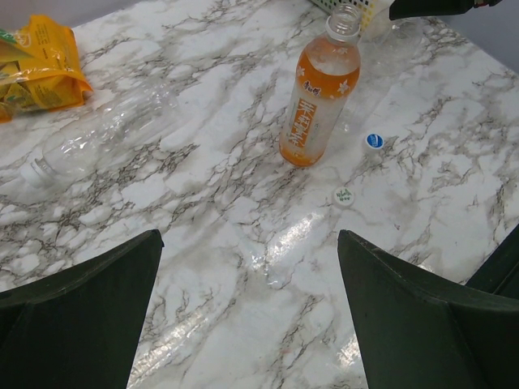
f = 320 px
**Would turning the camera left swing it toward or away from the white cap at (343, 196)?**
away from

**At a constant speed, which of the orange bottle at (328, 65) or the white cap at (343, 196) would the camera reach sooner if heading straight for it?**
the orange bottle

**Scanning the photo bottom row first and moving up, which gets encountered earlier, the white cap at (343, 196) or the orange bottle at (328, 65)?**
the white cap

**Would it be accurate to say the white cap at (343, 196) is farther from the camera than the orange bottle at (328, 65)?**
yes

**Counting pixel rows from the top of the image, which of the orange bottle at (328, 65) or the white cap at (343, 196) has the lower row index?**
the orange bottle

**Say someone nudges the white cap at (343, 196) straight toward the middle of the picture. Would it slide right or left?**
left

